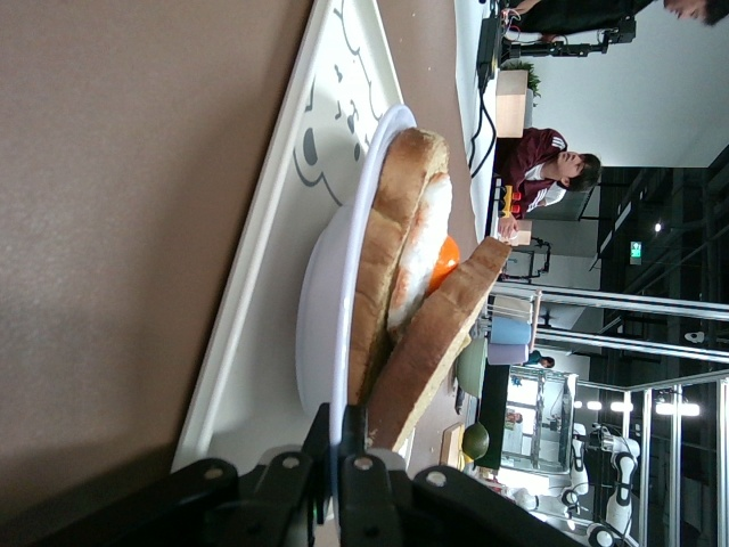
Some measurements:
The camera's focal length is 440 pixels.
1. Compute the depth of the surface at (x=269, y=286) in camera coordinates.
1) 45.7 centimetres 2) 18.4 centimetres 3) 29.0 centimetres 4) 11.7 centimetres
2
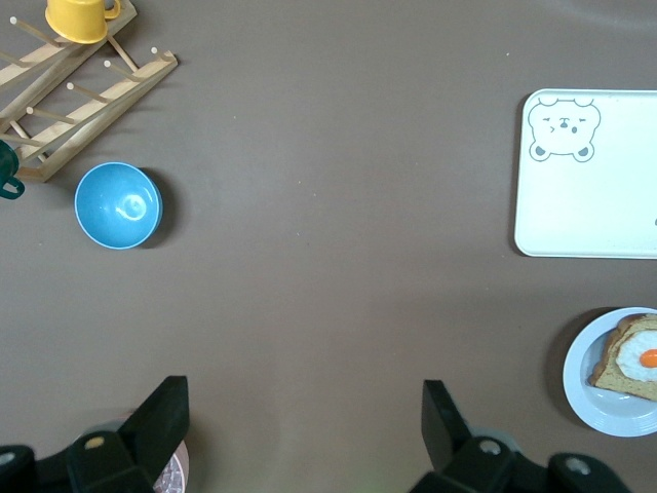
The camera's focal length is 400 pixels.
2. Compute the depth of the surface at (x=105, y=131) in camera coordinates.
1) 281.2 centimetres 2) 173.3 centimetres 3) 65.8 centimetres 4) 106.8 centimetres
3
